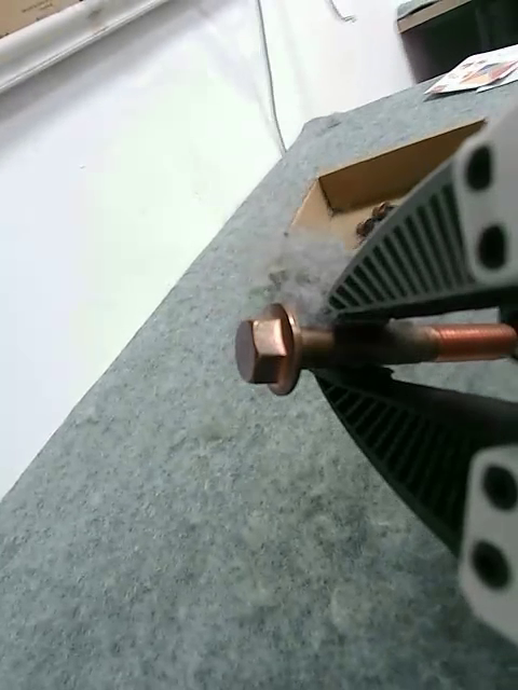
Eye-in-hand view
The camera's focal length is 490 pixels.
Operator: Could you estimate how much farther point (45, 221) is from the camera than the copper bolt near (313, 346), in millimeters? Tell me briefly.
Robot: Depth-wise, point (45, 221) exceeds the copper bolt near (313, 346) by 327 mm.
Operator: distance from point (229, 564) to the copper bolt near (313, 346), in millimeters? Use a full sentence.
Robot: The actual distance between point (229, 564) and the copper bolt near (313, 346) is close to 176 mm.
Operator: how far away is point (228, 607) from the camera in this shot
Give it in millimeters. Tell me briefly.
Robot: The camera sees point (228, 607) at a depth of 227 mm.
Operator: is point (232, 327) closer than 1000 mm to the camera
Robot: Yes
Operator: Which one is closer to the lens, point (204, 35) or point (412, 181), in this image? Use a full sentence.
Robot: Between point (204, 35) and point (412, 181), the one that comes first in depth is point (412, 181).
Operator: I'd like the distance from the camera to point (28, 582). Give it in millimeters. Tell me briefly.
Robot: The scene depth at point (28, 582) is 318 mm.
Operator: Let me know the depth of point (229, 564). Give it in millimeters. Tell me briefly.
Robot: From the lens, point (229, 564) is about 246 mm away.
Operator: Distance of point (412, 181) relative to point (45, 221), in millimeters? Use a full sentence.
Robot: Taking depth into account, point (45, 221) and point (412, 181) are 327 mm apart.
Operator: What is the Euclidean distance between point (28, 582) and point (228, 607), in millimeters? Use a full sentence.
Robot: The segment joining point (28, 582) and point (228, 607) has a length of 167 mm.
